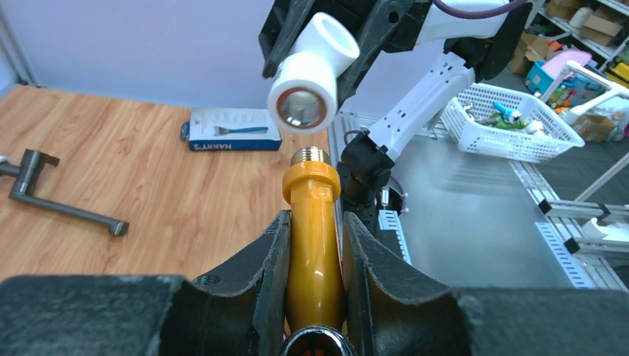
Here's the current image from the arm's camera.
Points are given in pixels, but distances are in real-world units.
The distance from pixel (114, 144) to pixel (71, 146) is 7.3 cm.
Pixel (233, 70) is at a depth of 77.2 cm.
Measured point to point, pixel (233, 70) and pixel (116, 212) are 41.9 cm apart.
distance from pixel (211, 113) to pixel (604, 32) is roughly 459.8 cm
